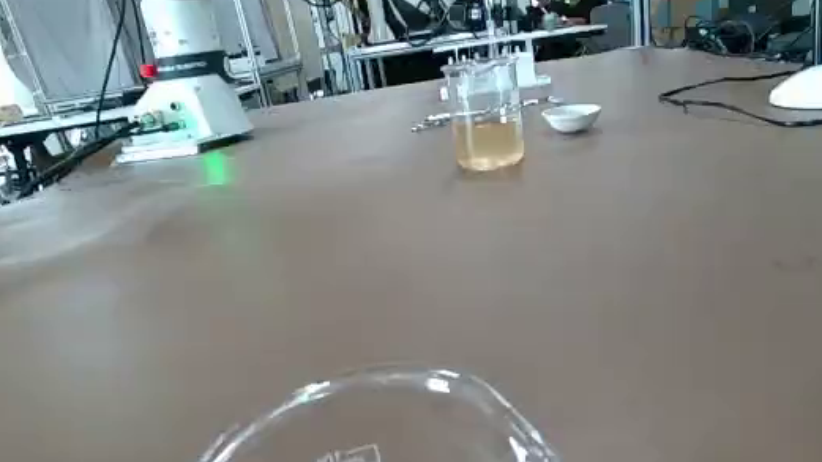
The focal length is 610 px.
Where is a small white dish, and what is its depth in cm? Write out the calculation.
Location: (568, 119)
Endpoints: (546, 119), (595, 119)
Size in pixels = 595 - 546 = 49 px
Actual size ≈ 5.6 cm
Depth = focal length × actual size / size in pixels = 610 × 5.6 / 49 = 69.7 cm
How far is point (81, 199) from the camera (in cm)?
78.5
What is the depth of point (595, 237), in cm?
39.9
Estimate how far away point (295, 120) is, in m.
1.249
